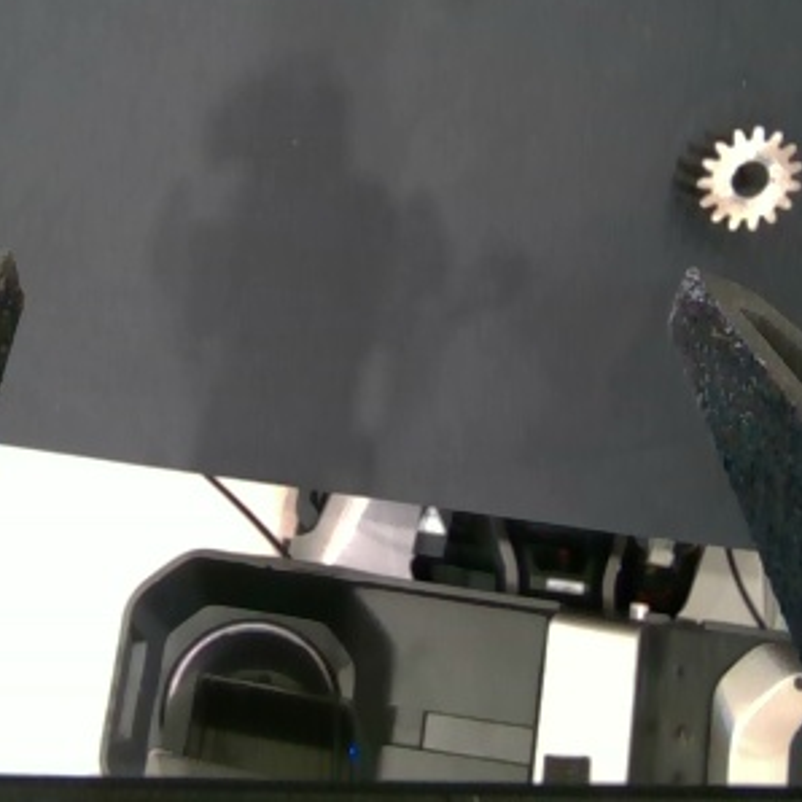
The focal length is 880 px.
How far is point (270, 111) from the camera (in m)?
0.38
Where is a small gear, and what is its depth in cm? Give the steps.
Position in the image: (744, 168)
Edges: (699, 197), (798, 160)
Apparent span = sqrt((798 - 699)^2 + (197 - 160)^2) = 106 px
Actual span ≈ 4.1 cm
Distance from the camera = focal length * actual span / apparent span = 880 * 4.1 / 106 = 34.0 cm
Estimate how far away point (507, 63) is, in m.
0.37
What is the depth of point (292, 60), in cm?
36.9
